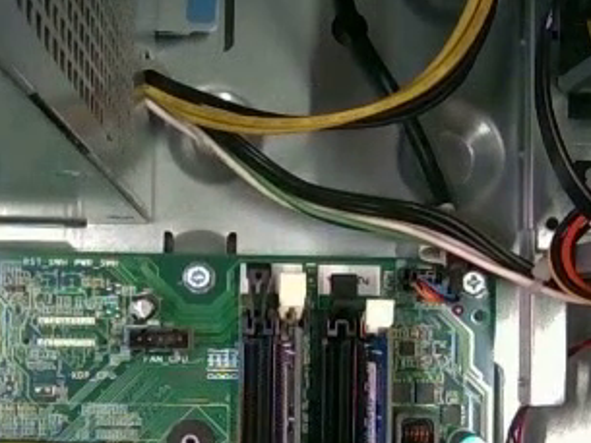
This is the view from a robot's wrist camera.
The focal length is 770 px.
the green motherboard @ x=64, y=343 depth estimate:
19.7 cm
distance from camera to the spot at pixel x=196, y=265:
20.1 cm
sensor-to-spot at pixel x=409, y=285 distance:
20.2 cm
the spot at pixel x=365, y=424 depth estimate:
18.5 cm
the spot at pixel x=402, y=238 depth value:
20.8 cm
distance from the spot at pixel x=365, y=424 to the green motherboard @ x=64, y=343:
8.0 cm
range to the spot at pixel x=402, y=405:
20.0 cm
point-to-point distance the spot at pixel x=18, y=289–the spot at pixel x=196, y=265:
4.7 cm
